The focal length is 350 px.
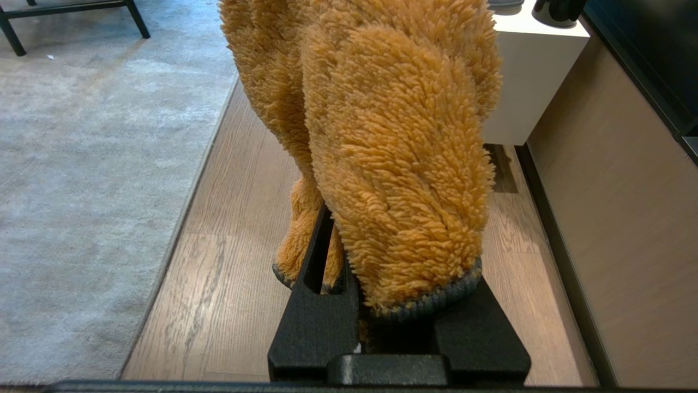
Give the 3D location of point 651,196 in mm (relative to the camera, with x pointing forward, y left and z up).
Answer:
(594, -518, -9)

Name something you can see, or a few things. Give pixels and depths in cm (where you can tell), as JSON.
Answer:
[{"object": "floor", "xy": [229, 218], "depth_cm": 87.0}, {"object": "fluffy mustard cloth", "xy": [397, 164]}]

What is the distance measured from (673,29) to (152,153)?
1.163 metres

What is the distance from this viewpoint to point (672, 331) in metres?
0.545

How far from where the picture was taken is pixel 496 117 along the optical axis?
34.13 inches

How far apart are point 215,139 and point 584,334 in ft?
3.423

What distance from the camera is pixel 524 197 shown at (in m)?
0.968

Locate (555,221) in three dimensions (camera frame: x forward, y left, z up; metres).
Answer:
(0.855, -0.505, -0.073)

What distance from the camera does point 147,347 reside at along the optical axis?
68.0 centimetres

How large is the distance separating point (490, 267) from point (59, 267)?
96.9 cm

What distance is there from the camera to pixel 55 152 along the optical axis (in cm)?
95.6

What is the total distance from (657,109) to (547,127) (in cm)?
32.0

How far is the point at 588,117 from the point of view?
756 millimetres

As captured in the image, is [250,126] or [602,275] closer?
[602,275]

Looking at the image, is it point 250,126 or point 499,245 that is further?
point 250,126

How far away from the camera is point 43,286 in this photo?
734mm

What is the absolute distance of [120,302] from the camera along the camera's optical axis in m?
0.719

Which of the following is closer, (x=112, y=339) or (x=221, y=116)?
(x=112, y=339)
